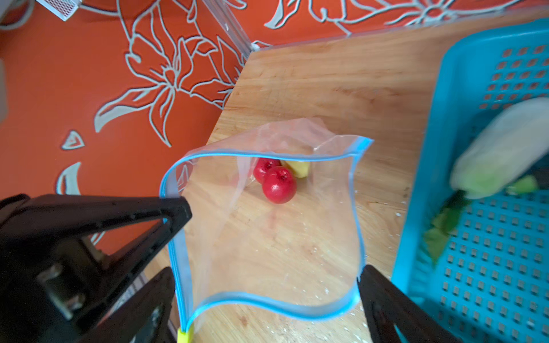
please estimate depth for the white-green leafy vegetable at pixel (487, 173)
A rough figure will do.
Roughly 8 inches
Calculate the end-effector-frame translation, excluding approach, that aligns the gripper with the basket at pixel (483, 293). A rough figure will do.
Right: 9 inches; down: 5 inches
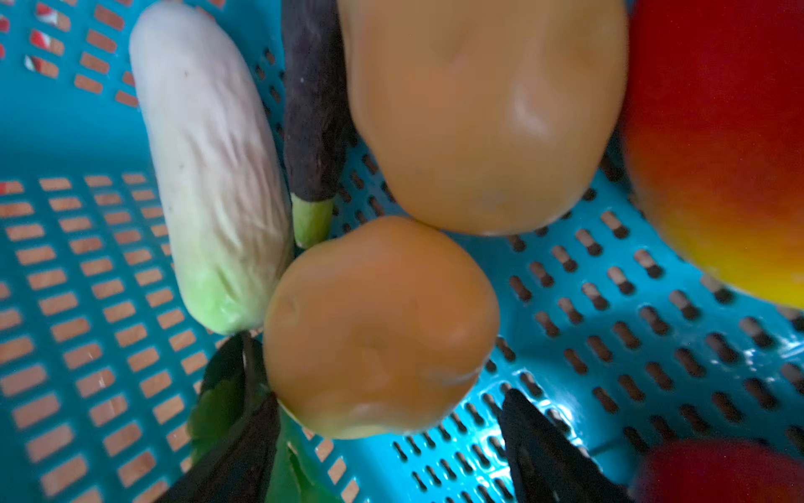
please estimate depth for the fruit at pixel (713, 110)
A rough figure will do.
Roughly 2 inches
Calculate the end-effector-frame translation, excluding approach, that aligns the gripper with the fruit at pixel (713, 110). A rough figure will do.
Right: 2 inches; up: 3 inches
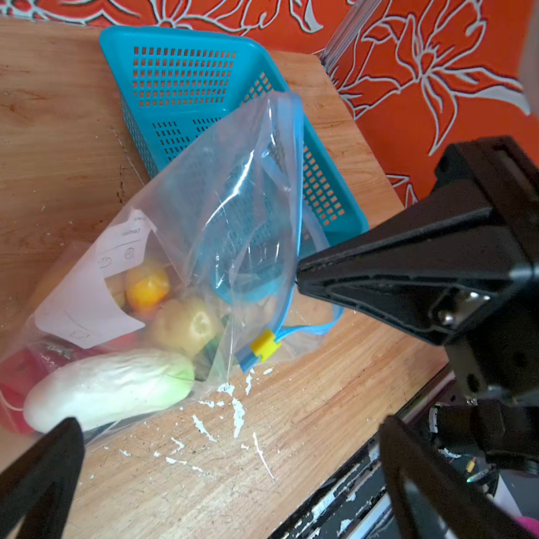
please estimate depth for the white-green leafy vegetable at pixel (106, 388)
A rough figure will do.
Roughly 8 inches
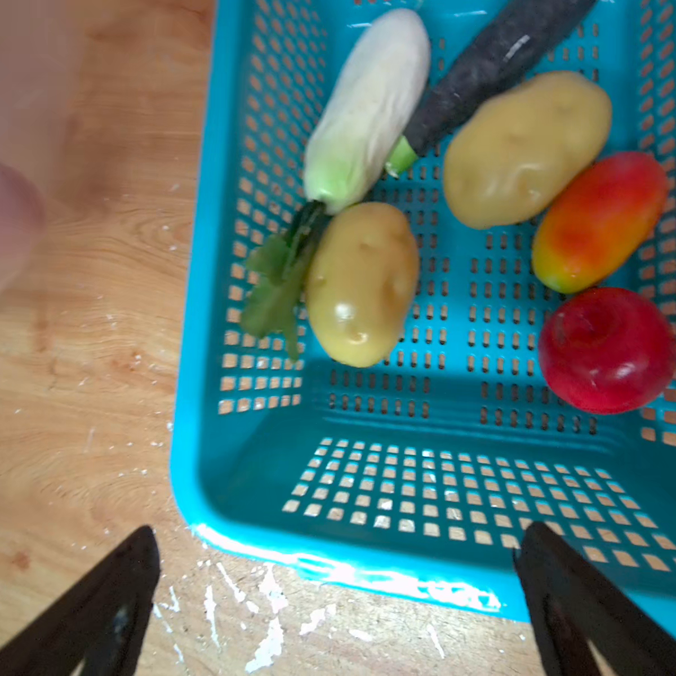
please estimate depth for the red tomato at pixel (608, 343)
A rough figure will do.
Roughly 7 inches
